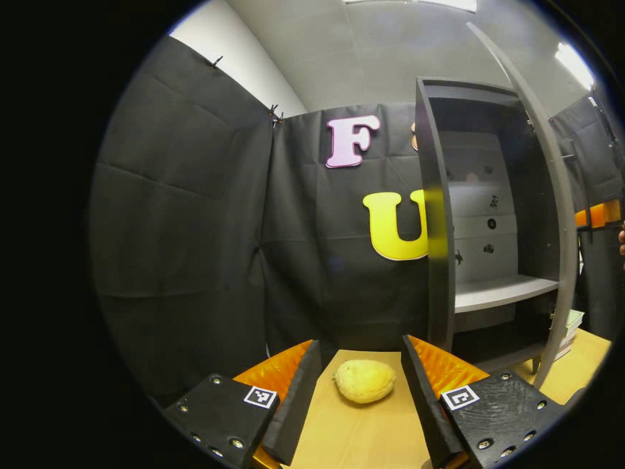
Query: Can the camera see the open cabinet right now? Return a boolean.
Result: True
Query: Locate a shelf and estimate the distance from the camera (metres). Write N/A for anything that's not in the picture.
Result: (503, 292), 0.410 m
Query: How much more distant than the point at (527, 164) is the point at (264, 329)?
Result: About 0.539 m.
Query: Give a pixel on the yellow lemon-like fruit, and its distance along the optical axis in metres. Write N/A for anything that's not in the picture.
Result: (365, 381), 0.500 m
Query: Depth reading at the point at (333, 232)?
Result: About 0.974 m.
